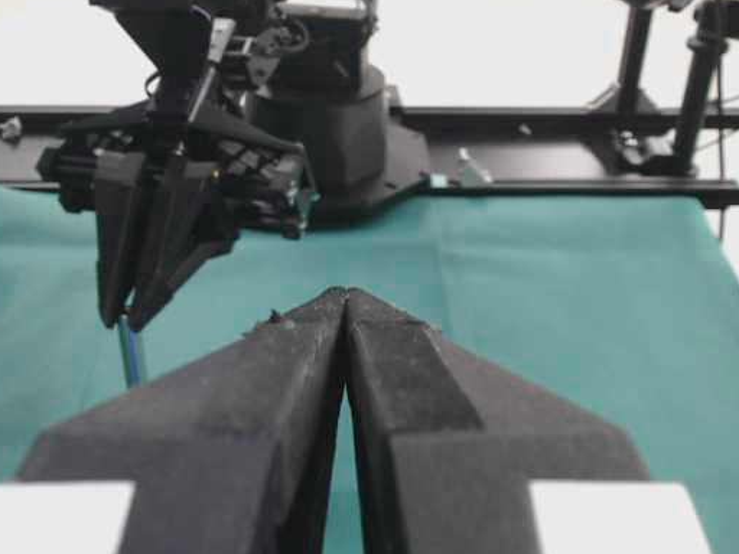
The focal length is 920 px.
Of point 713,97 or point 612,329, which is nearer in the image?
point 612,329

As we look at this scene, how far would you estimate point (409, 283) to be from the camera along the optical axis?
0.619 metres

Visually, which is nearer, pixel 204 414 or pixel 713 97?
pixel 204 414

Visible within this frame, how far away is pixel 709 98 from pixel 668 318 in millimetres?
298

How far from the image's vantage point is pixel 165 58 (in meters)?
0.393

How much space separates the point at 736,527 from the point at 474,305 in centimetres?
20.9

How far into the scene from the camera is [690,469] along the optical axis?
0.490 metres

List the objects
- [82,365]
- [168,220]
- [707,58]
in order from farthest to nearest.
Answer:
[707,58]
[82,365]
[168,220]

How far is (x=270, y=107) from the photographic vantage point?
0.663 metres

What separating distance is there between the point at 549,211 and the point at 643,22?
0.225 m

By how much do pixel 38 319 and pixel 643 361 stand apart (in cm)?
37.1

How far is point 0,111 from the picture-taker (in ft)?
2.609

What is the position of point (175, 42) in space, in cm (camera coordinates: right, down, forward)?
(-8.2, -9.9, 38.5)

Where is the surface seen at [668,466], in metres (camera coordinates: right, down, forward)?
(0.158, 0.100, 0.490)

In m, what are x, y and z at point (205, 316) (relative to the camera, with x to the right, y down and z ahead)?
(-0.102, 0.025, 0.571)

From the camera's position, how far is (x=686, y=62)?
818mm

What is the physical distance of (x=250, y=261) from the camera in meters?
0.622

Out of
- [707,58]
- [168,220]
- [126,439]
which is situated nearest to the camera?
[126,439]

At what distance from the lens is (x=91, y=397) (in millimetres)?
508

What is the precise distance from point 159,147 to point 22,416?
0.648ft

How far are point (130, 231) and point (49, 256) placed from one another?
0.932ft

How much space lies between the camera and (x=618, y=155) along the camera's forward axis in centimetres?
79.6

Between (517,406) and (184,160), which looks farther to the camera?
(184,160)
